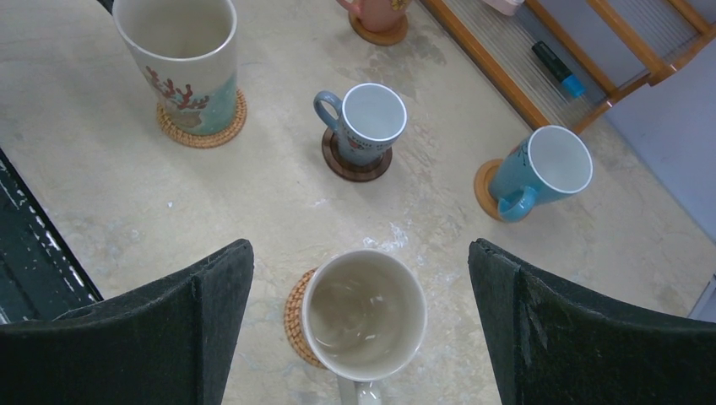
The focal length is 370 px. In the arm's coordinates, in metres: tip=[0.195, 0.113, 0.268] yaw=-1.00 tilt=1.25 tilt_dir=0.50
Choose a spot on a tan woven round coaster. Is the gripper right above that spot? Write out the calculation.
Tan woven round coaster: at (291, 311)
Going straight down, the gripper lands at: (310, 304)
Offset right in the image: about -0.019 m
Offset up in the image: about -0.007 m
Image right, in the arm's axes = (cos(yaw), sin(yaw)) = (cos(-1.00), sin(-1.00)) = (0.540, -0.841)
Image up, in the arm's axes = (-sin(yaw), cos(yaw)) = (0.841, 0.540)
Move = offset right * image right + offset up * image up = -0.019 * (0.540, -0.841) + (-0.007) * (0.841, 0.540) = (-0.016, 0.012) m
Goal = tip + move = (0.195, 0.113) + (-0.016, 0.012) = (0.179, 0.125) m
Distance to move = sqrt((-0.016)^2 + 0.012^2) = 0.02000 m
Lined up (within 0.02 m)? 0.02000 >= 0.02, so no
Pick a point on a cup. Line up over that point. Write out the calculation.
Cup: at (364, 308)
Going straight down, the gripper lands at: (310, 304)
Offset right in the image: about 0.056 m
Offset up in the image: about -0.004 m
Image right, in the arm's axes = (cos(yaw), sin(yaw)) = (cos(-1.00), sin(-1.00)) = (0.540, -0.841)
Image up, in the arm's axes = (-sin(yaw), cos(yaw)) = (0.841, 0.540)
Move = offset right * image right + offset up * image up = 0.056 * (0.540, -0.841) + (-0.004) * (0.841, 0.540) = (0.027, -0.049) m
Goal = tip + move = (0.195, 0.113) + (0.027, -0.049) = (0.222, 0.064) m
Distance to move = sqrt(0.027^2 + (-0.049)^2) = 0.056 m
Lined up before the move (within 0.02 m)? 0.056 >= 0.02, so no
